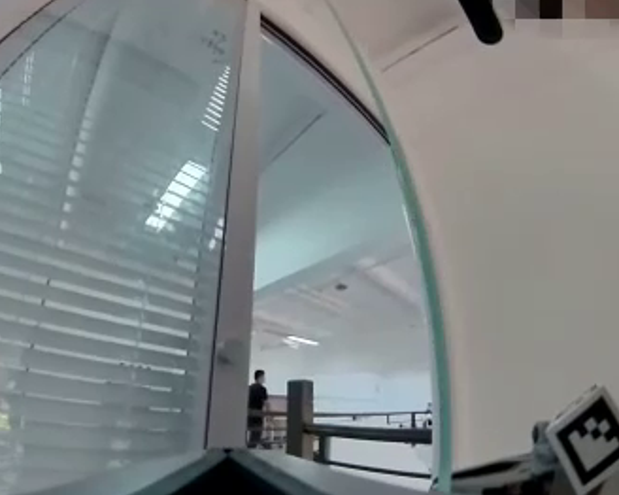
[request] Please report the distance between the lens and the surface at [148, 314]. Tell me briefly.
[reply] Around 26.3 centimetres.
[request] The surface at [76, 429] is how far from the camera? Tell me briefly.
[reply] That's 16.1 centimetres.
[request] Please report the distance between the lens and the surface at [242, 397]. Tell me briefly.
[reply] The camera is 29.3 centimetres from the surface at [242, 397].
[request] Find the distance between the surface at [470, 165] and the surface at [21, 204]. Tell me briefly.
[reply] roughly 172.6 centimetres
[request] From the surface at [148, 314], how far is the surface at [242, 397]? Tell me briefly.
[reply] approx 14.7 centimetres
